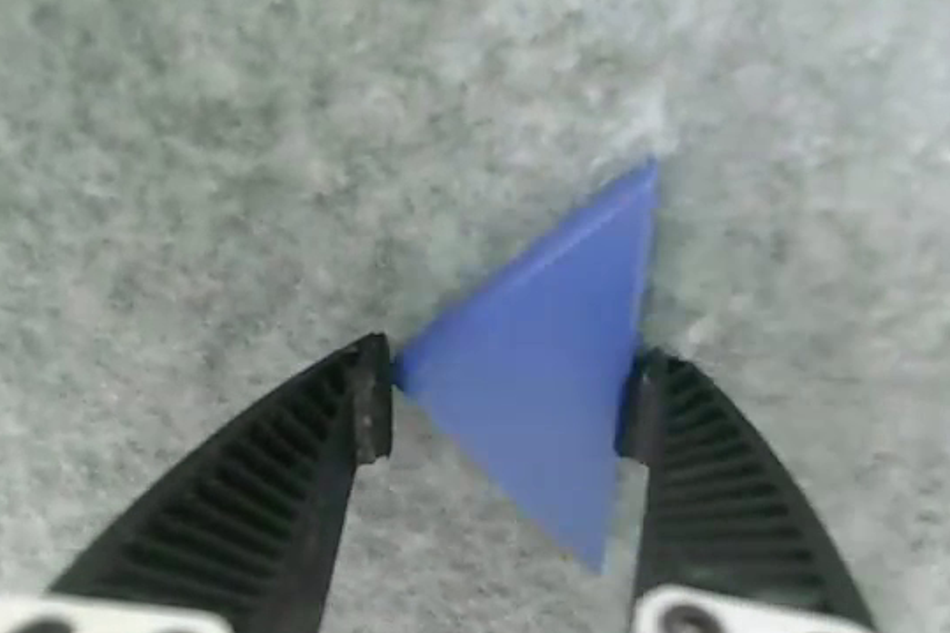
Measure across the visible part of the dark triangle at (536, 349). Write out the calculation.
Physical span ≈ 3.1 cm
Edge pixels: (422, 333), (633, 364)
Span in the image = √((633 - 422)² + (364 - 333)²) = 213 px
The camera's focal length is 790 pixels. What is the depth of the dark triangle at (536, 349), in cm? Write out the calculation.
Depth = focal length × physical span / span in the image = 790 × 3.1 / 213 = 11.5 cm
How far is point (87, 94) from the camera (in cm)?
11.2
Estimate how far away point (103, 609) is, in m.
0.07
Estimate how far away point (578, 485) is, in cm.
12.4
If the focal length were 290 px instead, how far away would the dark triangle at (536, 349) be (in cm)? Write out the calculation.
Depth = focal length × physical span / span in the image = 290 × 3.1 / 213 = 4.2 cm
